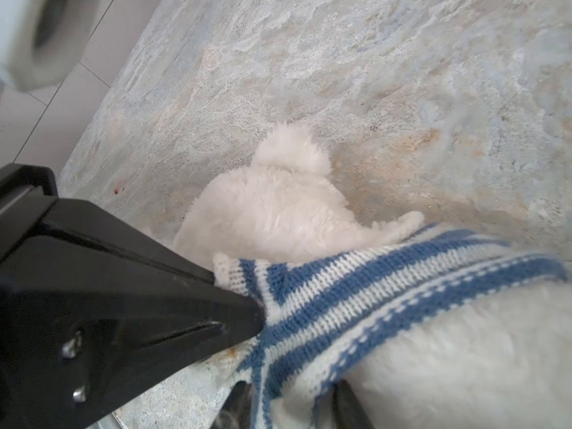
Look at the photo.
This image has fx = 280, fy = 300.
<question>What's the depth of the surface at (33, 229) in this frame (centimetres)? No need to be exact.</question>
<answer>It's 8 cm away.</answer>
<question>Does the surface at (79, 281) sit beyond the 3 cm mark from the camera?</question>
<answer>yep</answer>
<question>What is the distance between the surface at (478, 1) and the surface at (79, 281), measured point to point (centimetres)? No need to be exact.</question>
<answer>Roughly 33 cm.</answer>
<question>Distance between the surface at (344, 265) and the surface at (532, 196) please
(in centimetres) No need to be exact.</question>
<answer>My estimate is 16 cm.</answer>
<question>Which one is more distant from the lens: the surface at (532, 196) or the surface at (365, 94)?</question>
<answer>My answer is the surface at (365, 94).</answer>
